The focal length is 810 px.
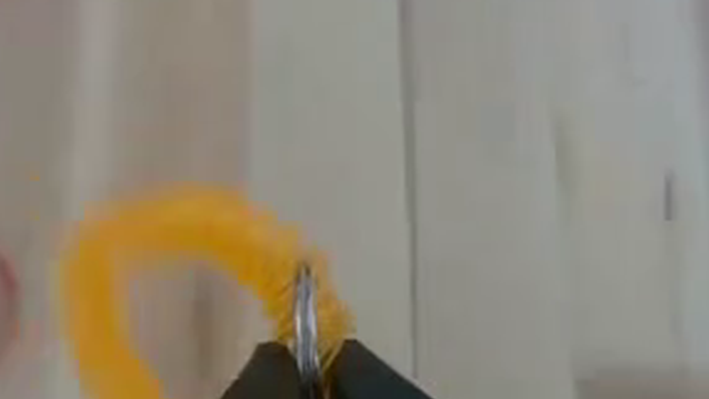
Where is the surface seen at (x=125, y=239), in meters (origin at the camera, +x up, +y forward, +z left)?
(-0.010, 0.193, 0.057)

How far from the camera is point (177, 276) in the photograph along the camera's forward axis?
0.635ft

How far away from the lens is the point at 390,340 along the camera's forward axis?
20.3 centimetres

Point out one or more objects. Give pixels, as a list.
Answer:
- yellow band [152, 320]

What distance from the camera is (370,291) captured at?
206mm

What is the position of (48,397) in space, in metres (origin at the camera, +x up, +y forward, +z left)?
(-0.046, 0.177, 0.071)

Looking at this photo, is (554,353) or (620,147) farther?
(620,147)

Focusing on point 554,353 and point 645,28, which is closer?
point 554,353

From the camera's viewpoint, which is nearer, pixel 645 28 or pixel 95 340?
pixel 95 340

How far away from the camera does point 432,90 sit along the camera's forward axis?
0.750ft

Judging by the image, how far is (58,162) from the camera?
19.4cm

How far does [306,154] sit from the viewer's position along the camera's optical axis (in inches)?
8.37

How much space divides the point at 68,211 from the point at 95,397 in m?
0.046

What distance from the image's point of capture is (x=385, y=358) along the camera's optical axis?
0.662 feet

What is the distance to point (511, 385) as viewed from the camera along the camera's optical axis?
208mm

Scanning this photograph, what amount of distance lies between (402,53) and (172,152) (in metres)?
0.071

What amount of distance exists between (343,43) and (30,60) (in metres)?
0.084

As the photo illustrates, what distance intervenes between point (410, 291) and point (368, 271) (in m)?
0.012
